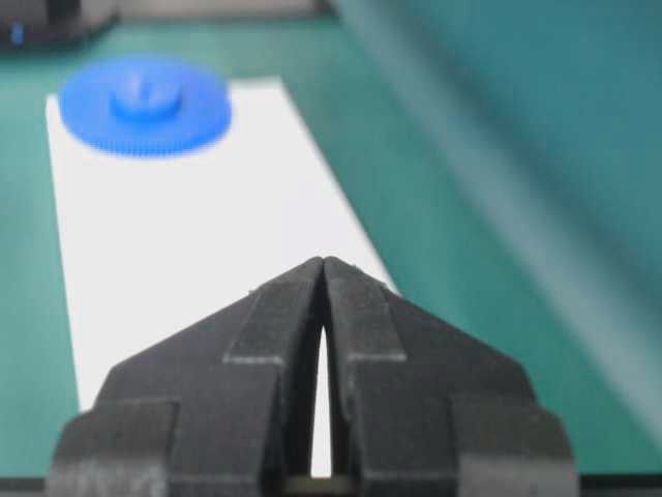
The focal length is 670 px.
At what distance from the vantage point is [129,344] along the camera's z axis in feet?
1.445

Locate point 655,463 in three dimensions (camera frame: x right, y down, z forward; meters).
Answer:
(0.199, 0.124, 0.406)

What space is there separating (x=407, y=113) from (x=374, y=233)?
6.94 inches

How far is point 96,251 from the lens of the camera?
0.499m

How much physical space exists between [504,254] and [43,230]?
355 millimetres

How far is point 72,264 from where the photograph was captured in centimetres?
48.7

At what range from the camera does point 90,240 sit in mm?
505

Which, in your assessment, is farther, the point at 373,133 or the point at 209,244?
the point at 373,133

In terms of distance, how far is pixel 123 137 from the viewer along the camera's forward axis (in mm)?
584

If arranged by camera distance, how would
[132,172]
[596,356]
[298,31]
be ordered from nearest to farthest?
[596,356] → [132,172] → [298,31]

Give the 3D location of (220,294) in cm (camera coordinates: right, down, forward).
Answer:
(-7.5, 2.6, 47.6)

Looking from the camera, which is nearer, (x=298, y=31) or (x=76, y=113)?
(x=76, y=113)

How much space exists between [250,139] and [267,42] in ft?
0.583

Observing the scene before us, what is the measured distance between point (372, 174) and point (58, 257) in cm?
26.5

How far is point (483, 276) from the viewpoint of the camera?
0.509 m

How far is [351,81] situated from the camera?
69.1 cm

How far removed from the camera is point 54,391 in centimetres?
41.3

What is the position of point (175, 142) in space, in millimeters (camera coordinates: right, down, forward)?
(-131, -101, 583)

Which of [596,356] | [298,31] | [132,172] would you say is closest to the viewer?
[596,356]

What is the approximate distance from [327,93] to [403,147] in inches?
4.29

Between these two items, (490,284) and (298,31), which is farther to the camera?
(298,31)

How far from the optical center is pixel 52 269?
48.3cm

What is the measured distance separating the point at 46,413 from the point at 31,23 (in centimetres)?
48.0
